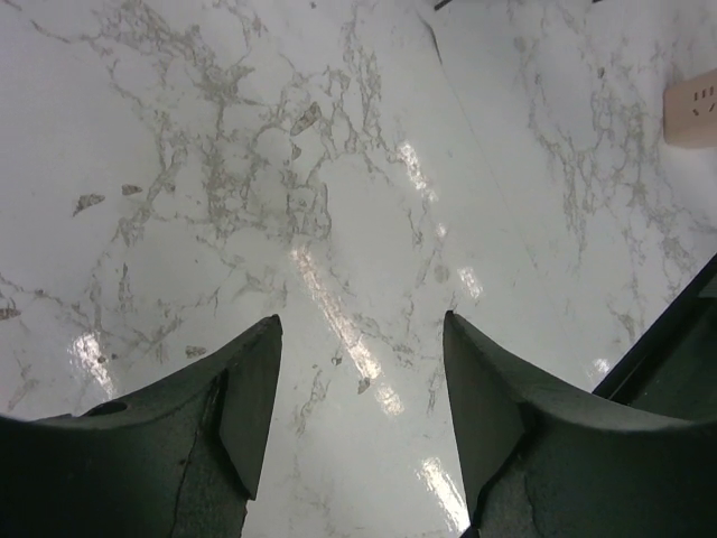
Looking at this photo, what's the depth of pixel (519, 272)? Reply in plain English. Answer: Pixel (519, 272) sits 13.3 inches from the camera.
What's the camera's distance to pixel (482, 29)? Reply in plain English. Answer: The depth of pixel (482, 29) is 12.8 inches.
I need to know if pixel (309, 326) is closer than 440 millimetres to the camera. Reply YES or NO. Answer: YES
